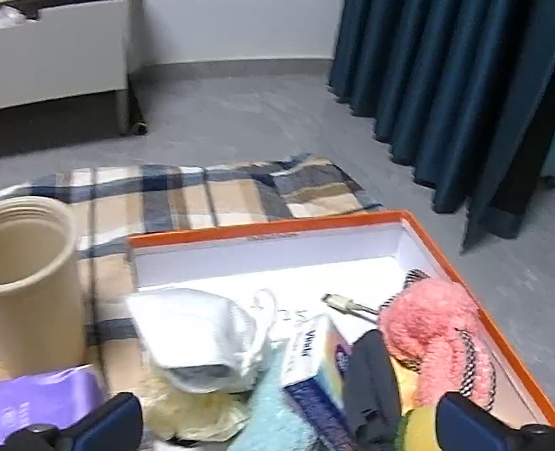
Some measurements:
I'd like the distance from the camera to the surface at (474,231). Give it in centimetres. 112 centimeters.
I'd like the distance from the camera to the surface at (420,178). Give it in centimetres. 124 centimeters.
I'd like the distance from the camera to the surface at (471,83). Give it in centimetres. 100 centimeters.
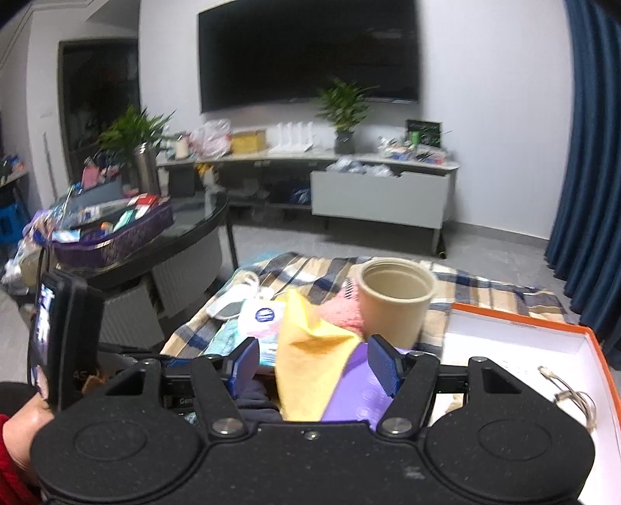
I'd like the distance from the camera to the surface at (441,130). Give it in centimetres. 120 centimeters.
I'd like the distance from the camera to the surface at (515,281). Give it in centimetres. 108 centimeters.
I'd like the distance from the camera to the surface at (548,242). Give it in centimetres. 118 centimeters.
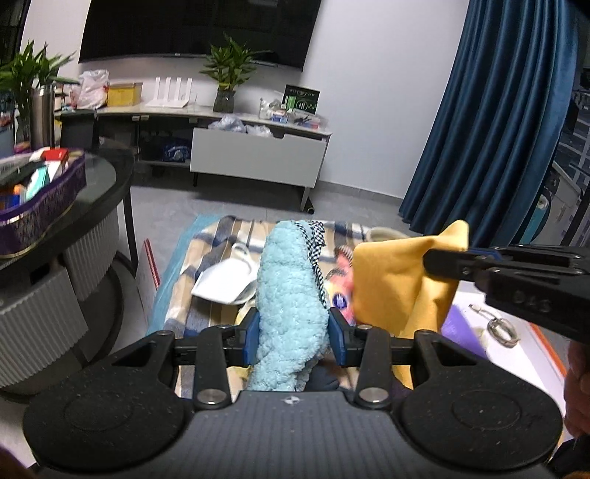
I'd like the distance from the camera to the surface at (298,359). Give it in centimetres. 11 centimeters.
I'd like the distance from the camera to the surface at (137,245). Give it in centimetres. 93 centimeters.
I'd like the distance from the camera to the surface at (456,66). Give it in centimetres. 112 centimeters.
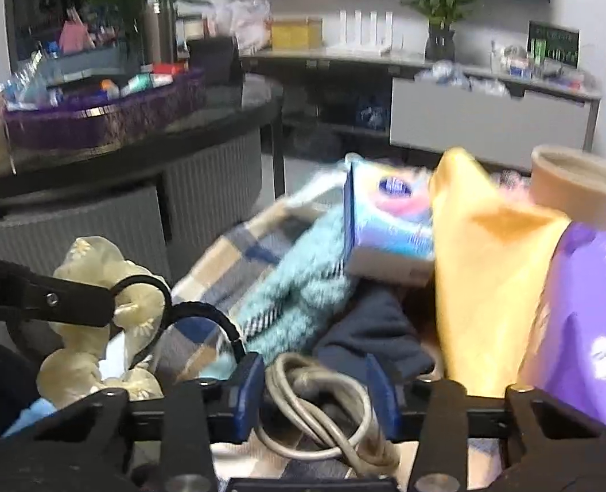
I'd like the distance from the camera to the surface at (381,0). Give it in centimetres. 144 centimeters.
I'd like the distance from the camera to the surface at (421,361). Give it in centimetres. 19 centimeters.
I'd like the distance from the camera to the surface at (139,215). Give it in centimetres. 50 centimeters.
